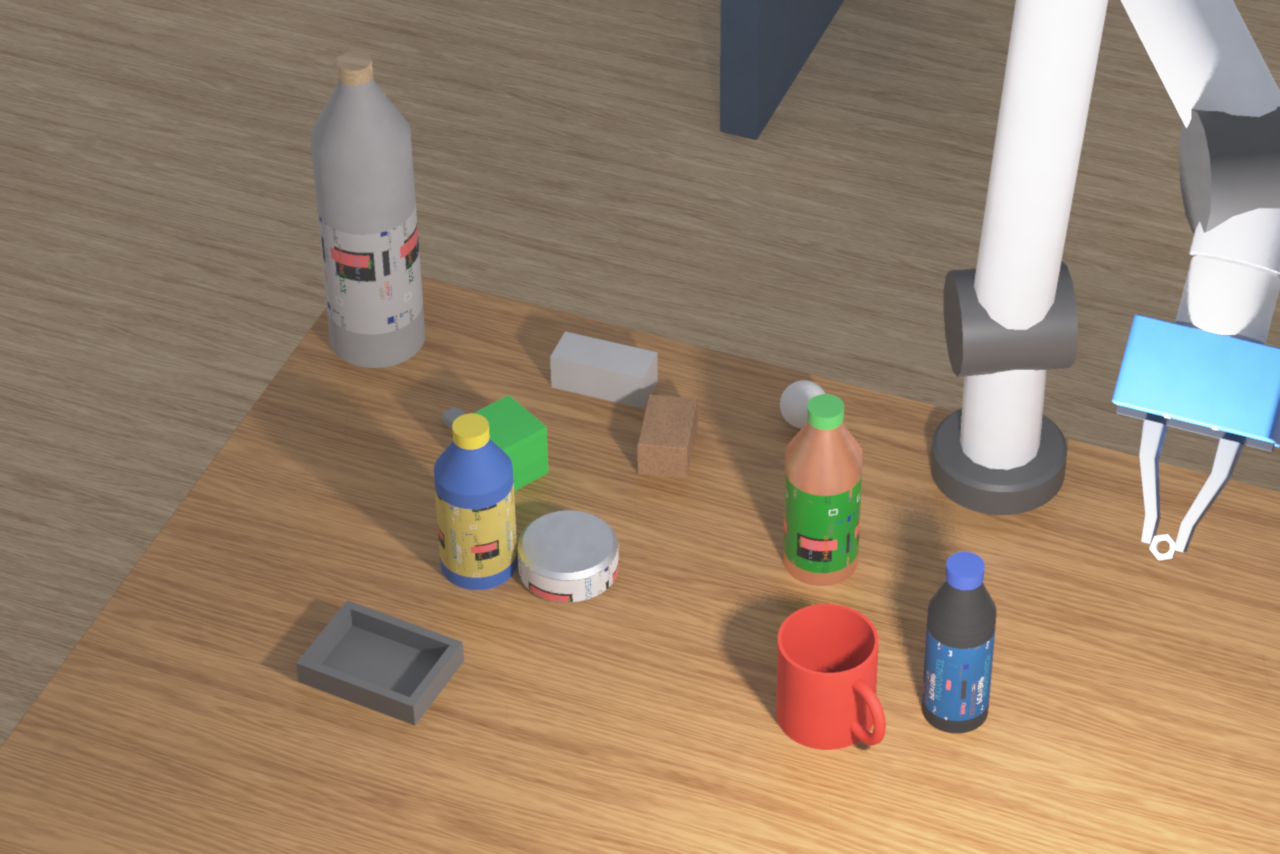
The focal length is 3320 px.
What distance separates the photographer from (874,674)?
264.8 centimetres

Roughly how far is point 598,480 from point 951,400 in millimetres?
1184

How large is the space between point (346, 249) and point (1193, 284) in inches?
36.12

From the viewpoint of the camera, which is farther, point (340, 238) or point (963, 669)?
point (340, 238)

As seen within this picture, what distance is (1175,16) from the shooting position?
7.520 ft

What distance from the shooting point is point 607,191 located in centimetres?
433.8

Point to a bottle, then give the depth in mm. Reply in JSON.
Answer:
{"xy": [475, 508], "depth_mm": 2750}

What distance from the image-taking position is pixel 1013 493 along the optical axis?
112.28 inches

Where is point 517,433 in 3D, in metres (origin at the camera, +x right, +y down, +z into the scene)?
(-0.106, 0.006, 2.879)

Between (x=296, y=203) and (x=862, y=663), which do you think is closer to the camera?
(x=862, y=663)

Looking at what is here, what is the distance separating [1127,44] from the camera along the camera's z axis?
179.93 inches

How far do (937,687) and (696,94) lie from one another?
1.96 m

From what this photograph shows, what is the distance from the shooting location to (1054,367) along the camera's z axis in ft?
9.17

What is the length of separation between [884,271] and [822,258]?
8.2 cm

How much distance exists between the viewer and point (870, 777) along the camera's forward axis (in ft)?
8.69

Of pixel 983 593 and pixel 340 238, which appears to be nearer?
pixel 983 593

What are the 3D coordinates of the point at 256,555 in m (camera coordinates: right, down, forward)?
(-0.329, 0.110, 2.848)

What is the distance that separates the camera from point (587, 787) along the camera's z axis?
104.08 inches
